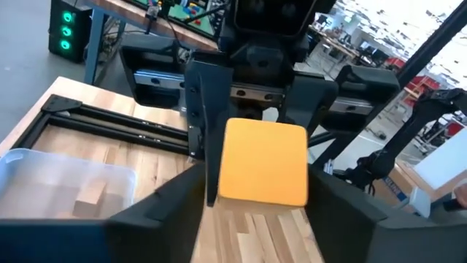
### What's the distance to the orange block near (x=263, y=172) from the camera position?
89 millimetres

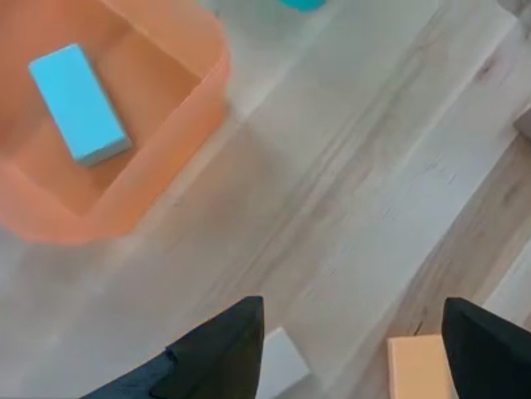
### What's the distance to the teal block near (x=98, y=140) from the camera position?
230 millimetres

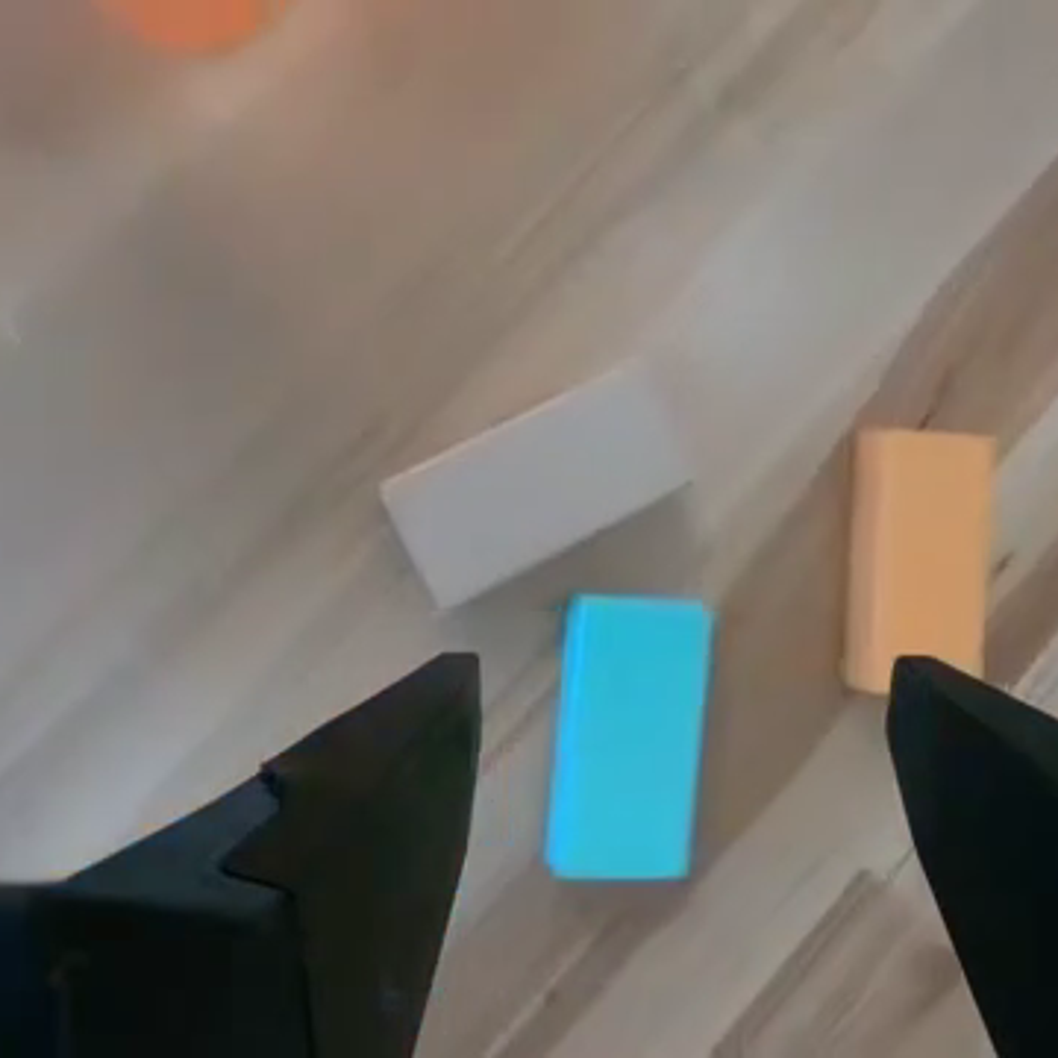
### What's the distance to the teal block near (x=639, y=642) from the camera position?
204 millimetres

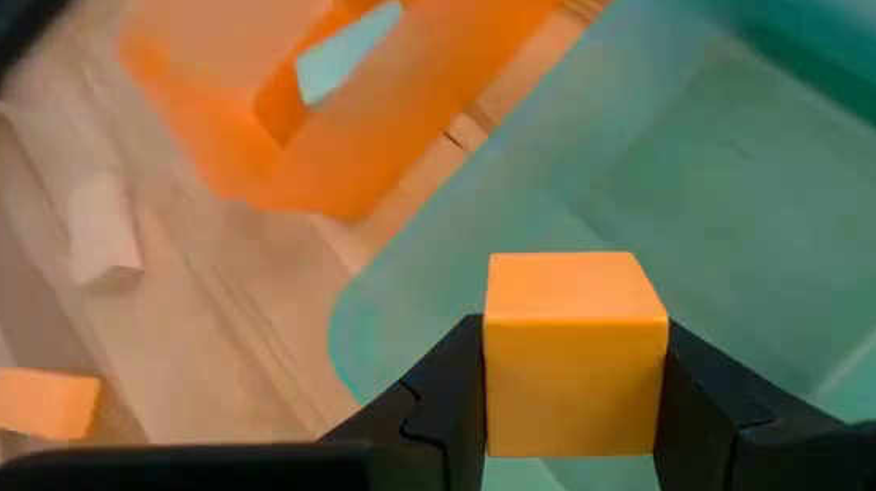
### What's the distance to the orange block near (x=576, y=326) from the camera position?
83 millimetres

